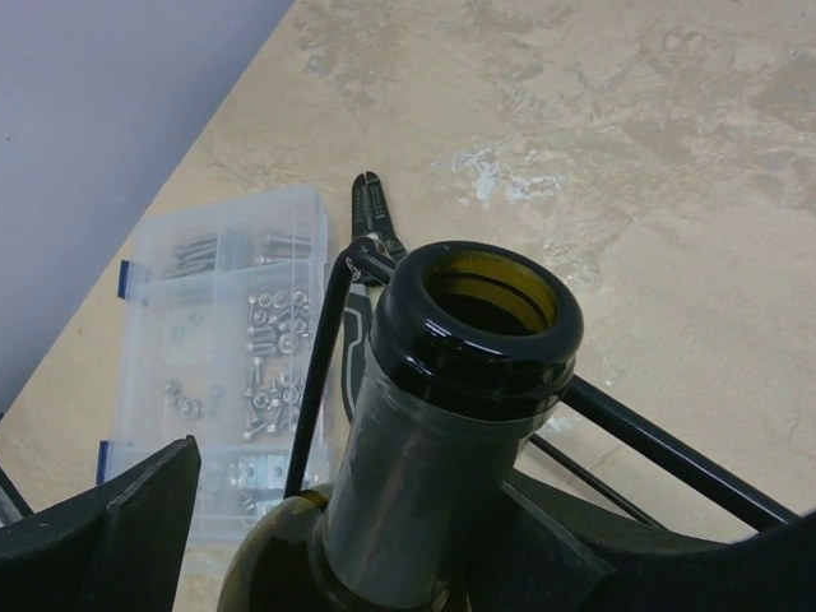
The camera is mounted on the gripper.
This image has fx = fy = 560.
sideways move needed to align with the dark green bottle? Roughly 0.7 centimetres to the right.
